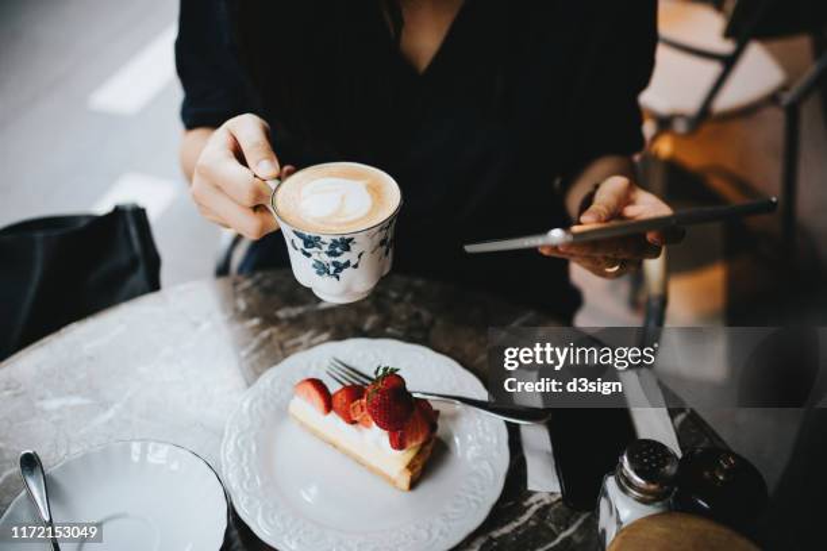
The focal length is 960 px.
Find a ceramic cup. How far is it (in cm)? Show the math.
Pixel: (339, 254)
Edges: (287, 243), (389, 264)
Span in the image = √((389 - 287)² + (264 - 243)²) = 104 px
Real span ≈ 7.0 cm
Distance from the camera = focal length · real span / span in the image = 960 · 7.0 / 104 = 64.6 cm
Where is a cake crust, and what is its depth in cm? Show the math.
Pixel: (403, 474)
Edges: (291, 416), (422, 470)
Span in the image = √((422 - 291)² + (470 - 416)²) = 142 px
Real span ≈ 10.0 cm
Distance from the camera = focal length · real span / span in the image = 960 · 10.0 / 142 = 67.6 cm
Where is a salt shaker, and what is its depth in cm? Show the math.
Pixel: (635, 488)
Edges: (599, 536), (666, 447)
Span in the image = √((666 - 599)² + (536 - 447)²) = 111 px
Real span ≈ 7.1 cm
Distance from the camera = focal length · real span / span in the image = 960 · 7.1 / 111 = 61.4 cm
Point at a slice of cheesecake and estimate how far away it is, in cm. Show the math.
Pixel: (370, 424)
Edges: (295, 393), (431, 449)
Span in the image = √((431 - 295)² + (449 - 393)²) = 147 px
Real span ≈ 10.6 cm
Distance from the camera = focal length · real span / span in the image = 960 · 10.6 / 147 = 69.2 cm
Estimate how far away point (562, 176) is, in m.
0.919
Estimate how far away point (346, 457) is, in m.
0.705
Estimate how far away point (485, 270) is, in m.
0.928
